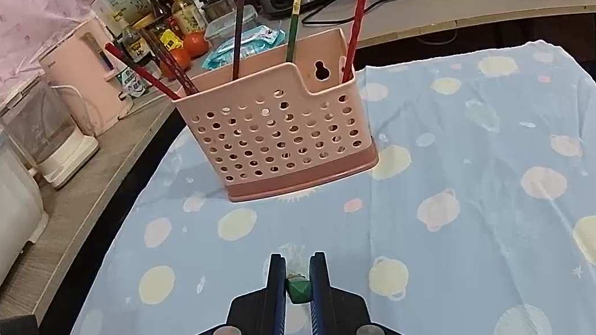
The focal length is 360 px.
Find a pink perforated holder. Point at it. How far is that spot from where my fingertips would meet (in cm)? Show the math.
Where the fingertips would meet: at (300, 276), depth: about 12.9 cm
Pink perforated holder: at (284, 128), depth: about 35.5 cm
Ahead = object depth - fingertip depth = 35.5 - 12.9 = 22.6 cm
Right of the fingertips: about -1.5 cm
Down from the fingertips: about -8.7 cm
Total distance = sqrt(ahead^2 + right^2 + down^2) = sqrt(22.6^2 + (-1.5)^2 + (-8.7)^2) = 24.3 cm
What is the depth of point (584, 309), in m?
0.183
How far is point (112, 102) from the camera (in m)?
0.728
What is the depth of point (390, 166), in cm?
37.4
